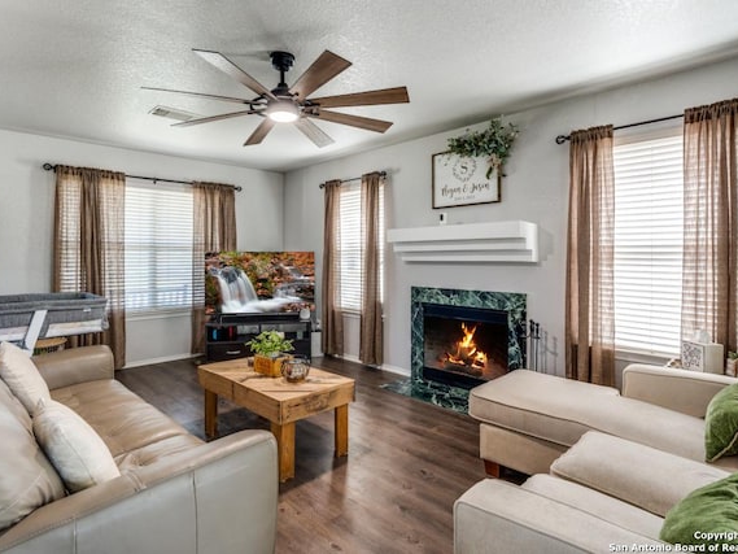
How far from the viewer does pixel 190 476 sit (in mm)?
1315

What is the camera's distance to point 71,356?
2.88 meters

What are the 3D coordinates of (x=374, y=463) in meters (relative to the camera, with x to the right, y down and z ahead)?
(0.03, 1.20, 2.74)

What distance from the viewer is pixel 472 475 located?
259 cm

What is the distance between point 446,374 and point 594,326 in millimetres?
1513

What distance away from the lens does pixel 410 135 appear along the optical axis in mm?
4506

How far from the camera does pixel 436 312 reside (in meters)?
4.42

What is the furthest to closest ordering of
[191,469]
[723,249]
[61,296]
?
1. [61,296]
2. [723,249]
3. [191,469]

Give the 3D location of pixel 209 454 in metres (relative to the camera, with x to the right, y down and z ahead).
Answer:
(-0.53, 0.59, 1.42)

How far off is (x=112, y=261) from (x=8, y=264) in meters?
0.91

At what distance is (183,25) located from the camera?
235 centimetres

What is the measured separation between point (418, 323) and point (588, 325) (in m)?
1.70

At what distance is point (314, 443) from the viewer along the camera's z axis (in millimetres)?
3041

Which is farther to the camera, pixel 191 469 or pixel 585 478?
pixel 585 478

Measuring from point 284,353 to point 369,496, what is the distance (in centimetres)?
128

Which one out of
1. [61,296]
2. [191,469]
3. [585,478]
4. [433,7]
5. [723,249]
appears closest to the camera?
[191,469]

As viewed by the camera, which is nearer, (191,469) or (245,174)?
(191,469)

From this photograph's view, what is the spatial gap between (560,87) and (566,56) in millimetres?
550

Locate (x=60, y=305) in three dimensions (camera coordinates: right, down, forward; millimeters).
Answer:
(-2093, 194, 2858)

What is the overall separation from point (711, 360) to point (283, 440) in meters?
2.62

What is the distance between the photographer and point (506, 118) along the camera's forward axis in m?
3.88

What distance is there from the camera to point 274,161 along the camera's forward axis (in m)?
5.67

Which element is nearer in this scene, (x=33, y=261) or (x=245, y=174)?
(x=33, y=261)
